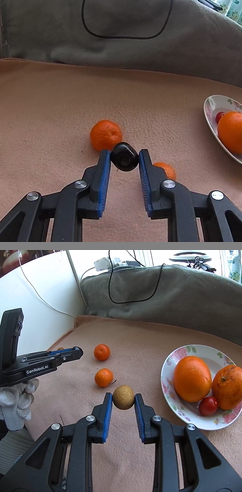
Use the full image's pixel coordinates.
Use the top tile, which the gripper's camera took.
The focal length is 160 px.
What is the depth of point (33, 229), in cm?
4.5
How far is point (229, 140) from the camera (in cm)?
21.2
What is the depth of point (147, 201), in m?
0.073
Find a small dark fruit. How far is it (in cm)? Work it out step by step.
Pixel: (124, 156)
Edges: (114, 147), (135, 168)
Span in the image = sqrt((135 - 114)**2 + (168 - 147)**2) = 30 px
True span ~ 2.3 cm
Distance from the camera = focal length * true span / span in the image = 160 * 2.3 / 30 = 12.3 cm
